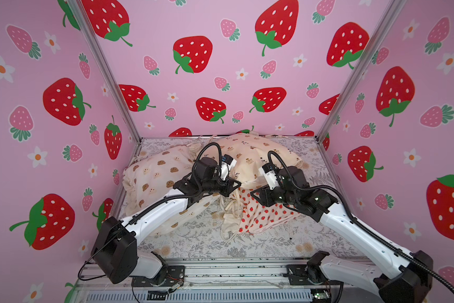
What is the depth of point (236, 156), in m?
0.871
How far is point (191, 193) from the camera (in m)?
0.573
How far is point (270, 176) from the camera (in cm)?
68.9
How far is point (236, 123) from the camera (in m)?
1.214
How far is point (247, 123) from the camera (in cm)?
121.4
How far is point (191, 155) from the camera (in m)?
1.106
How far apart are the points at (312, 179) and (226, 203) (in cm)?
49.9
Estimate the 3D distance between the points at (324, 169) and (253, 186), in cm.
54.9
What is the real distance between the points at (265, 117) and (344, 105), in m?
0.422
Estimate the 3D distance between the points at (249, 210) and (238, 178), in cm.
20.1
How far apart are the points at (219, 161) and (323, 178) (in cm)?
68.3
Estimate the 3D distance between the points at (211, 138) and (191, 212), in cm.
53.0
